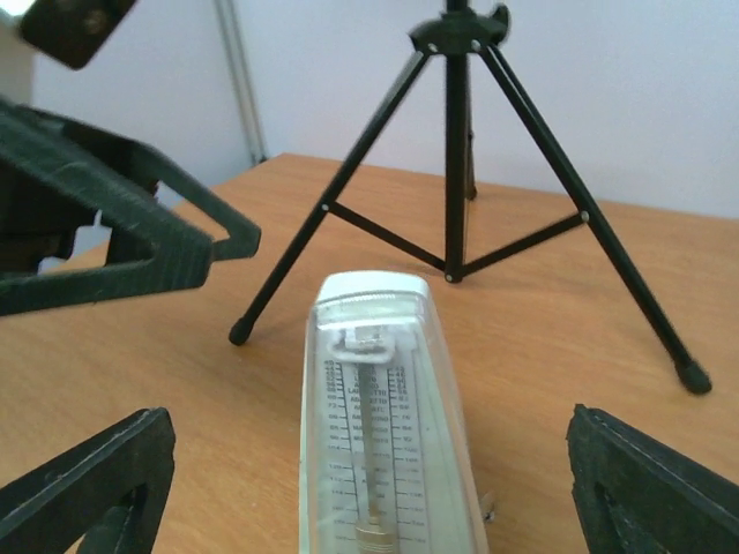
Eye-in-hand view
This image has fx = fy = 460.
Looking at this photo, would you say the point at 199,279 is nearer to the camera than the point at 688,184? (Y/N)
Y
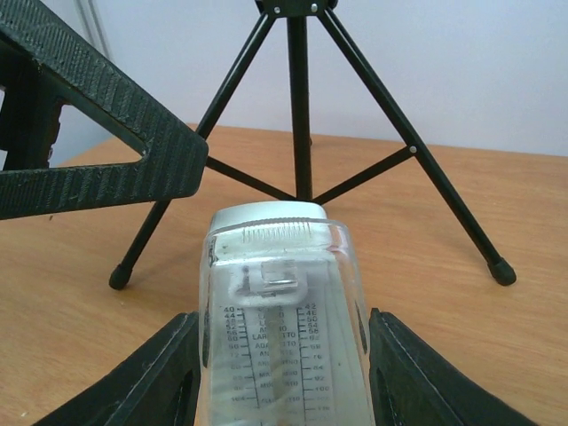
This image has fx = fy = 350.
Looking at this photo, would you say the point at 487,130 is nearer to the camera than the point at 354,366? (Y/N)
N
